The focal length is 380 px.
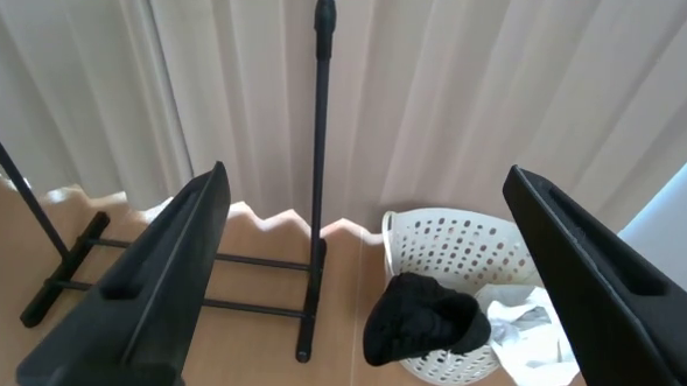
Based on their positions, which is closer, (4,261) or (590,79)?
(590,79)

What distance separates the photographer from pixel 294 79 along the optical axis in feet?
3.311

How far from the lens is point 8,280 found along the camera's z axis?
110.8 centimetres

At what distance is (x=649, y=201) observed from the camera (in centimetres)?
115.6

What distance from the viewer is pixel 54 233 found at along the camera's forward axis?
3.480 feet

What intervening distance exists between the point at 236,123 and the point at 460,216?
68.0cm

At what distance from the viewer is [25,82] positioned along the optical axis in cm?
102.5

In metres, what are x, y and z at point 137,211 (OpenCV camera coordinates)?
(-0.730, 0.066, 1.331)

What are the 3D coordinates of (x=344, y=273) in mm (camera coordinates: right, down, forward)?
(4, 264, 1246)

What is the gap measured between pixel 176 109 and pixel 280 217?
52.3cm

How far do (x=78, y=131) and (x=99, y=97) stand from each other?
0.204 m

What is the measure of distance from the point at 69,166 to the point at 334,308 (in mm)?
983

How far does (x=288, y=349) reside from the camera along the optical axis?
1.042 meters

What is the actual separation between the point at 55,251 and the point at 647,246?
1.852 m

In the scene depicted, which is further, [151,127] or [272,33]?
[151,127]

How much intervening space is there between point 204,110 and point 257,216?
43.2 centimetres

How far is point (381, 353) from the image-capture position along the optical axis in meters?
0.767

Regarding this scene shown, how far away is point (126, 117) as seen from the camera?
1.077 m

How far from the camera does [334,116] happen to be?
3.484 ft

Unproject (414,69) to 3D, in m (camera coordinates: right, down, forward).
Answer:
(0.171, -0.299, 0.923)

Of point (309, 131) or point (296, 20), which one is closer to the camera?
point (296, 20)
